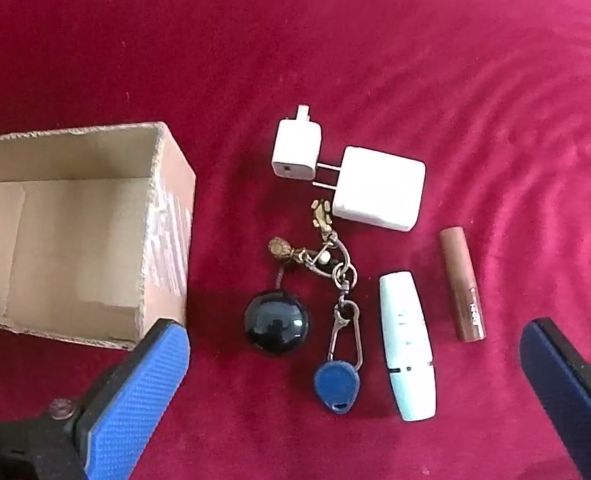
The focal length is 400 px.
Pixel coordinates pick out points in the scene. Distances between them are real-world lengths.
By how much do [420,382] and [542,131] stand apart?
0.697 ft

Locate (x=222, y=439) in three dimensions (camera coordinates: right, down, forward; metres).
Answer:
(-0.049, 0.123, 0.226)

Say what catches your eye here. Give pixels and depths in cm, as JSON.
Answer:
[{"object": "blue key fob", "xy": [339, 387], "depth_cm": 22.4}, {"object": "seat cushion", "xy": [561, 78], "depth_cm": 27.2}, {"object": "white tube", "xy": [409, 343], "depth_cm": 21.4}, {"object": "brown lipstick", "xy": [462, 282], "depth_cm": 22.9}]

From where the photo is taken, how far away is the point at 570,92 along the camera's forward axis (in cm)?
26.9

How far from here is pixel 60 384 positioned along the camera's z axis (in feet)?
0.770

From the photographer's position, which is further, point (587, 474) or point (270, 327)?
point (270, 327)

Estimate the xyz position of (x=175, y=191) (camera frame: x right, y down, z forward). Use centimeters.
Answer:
(-6.9, -2.6, 22.3)

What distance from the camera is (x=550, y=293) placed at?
0.781 feet

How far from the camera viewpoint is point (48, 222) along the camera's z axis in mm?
261

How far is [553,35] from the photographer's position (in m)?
0.283

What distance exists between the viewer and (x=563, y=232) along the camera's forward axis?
0.247m

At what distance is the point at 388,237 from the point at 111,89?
0.244m

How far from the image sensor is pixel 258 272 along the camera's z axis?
25.0 centimetres

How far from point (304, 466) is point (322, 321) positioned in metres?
0.093

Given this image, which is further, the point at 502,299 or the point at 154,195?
the point at 502,299

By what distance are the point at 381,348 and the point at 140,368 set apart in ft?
0.567

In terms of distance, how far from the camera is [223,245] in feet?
0.836

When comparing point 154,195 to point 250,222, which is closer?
point 154,195
